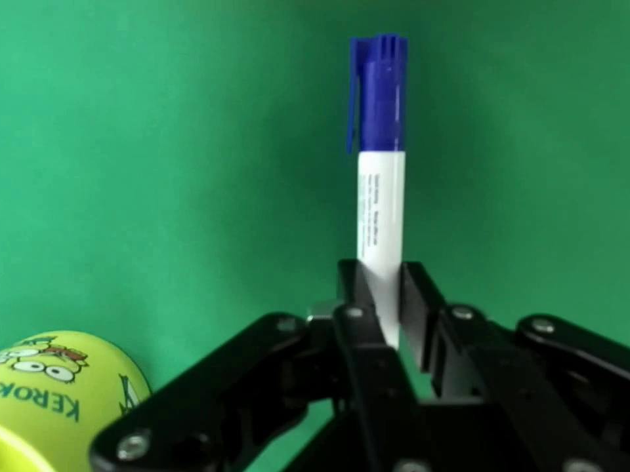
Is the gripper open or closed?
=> The gripper looks closed around the object between its fingers.
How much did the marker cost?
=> I can't tell the marker's price from the photo.
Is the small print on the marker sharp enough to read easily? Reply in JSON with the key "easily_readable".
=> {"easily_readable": false}
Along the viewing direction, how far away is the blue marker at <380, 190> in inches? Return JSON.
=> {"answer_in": 6.4}
